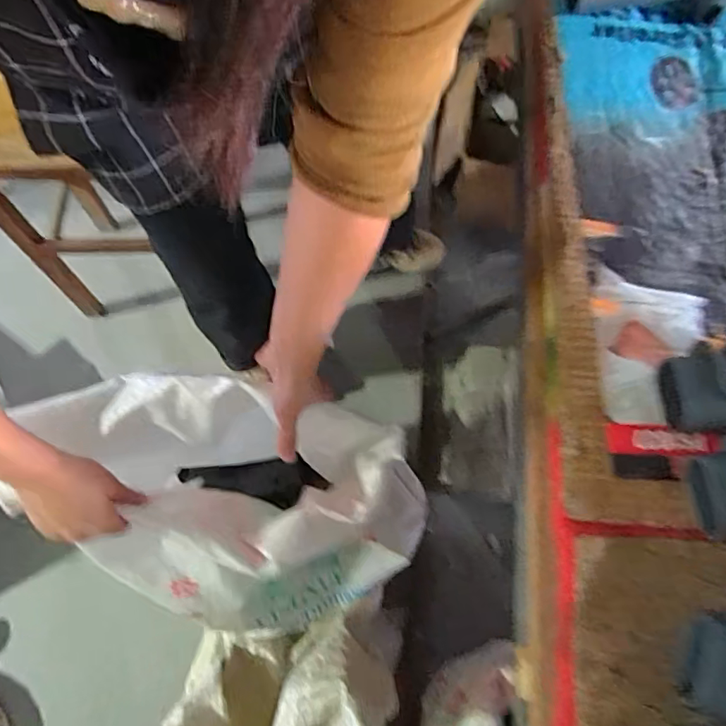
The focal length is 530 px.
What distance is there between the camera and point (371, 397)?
118.6cm

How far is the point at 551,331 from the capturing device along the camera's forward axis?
42.5cm

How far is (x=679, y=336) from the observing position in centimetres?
42.4

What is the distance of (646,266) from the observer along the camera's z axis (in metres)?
0.446

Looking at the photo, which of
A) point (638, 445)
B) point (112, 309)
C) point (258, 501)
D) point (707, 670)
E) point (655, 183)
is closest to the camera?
point (707, 670)

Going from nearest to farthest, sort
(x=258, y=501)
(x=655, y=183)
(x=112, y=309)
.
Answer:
(x=655, y=183) → (x=258, y=501) → (x=112, y=309)

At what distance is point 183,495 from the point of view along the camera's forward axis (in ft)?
1.787

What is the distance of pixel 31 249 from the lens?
1.013 metres

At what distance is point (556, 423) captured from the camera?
1.292 feet

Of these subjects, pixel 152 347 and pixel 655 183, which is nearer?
pixel 655 183

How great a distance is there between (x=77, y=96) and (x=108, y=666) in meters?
1.057

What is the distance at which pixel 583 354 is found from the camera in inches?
16.02

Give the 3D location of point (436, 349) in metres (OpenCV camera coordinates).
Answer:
(0.161, -0.026, 1.193)

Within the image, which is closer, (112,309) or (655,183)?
(655,183)

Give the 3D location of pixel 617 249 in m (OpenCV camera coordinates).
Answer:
(0.209, -0.091, 0.455)

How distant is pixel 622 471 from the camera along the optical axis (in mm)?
380

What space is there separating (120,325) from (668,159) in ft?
3.721

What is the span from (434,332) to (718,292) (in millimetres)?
773

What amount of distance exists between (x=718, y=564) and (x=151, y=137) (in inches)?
23.58

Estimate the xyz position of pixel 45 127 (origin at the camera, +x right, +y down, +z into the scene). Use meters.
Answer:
(-0.297, -0.216, 0.500)

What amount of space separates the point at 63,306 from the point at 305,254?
3.428 ft

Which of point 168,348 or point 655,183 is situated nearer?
point 655,183

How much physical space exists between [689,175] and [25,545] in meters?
1.233
